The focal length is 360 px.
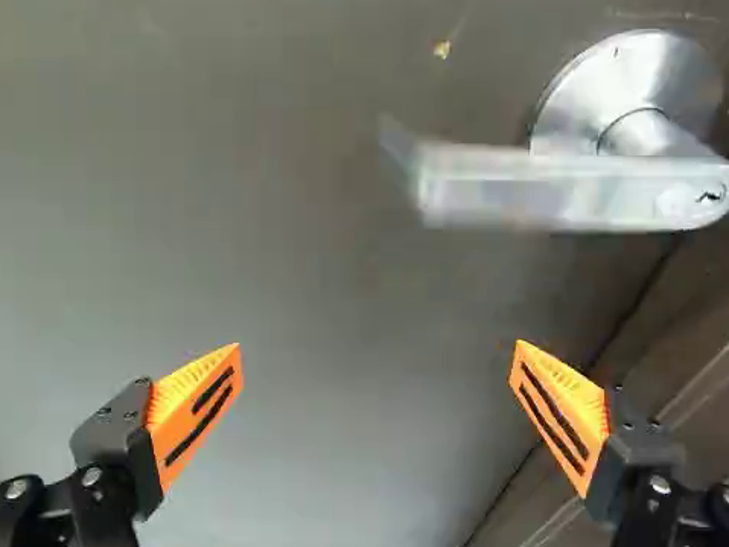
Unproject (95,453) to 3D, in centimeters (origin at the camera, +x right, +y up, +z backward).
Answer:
(-8.0, -5.3, -10.8)

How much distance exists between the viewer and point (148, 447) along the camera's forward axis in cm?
11.6

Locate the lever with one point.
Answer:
(553, 185)

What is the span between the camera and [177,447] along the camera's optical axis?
5.27 inches

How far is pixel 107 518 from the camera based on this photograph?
0.305 ft

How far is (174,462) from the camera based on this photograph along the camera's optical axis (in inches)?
5.16

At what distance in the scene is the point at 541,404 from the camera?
15.3cm

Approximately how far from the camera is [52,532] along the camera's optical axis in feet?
0.337

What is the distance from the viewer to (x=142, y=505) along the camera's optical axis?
0.376ft

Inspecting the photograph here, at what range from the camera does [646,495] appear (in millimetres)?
99
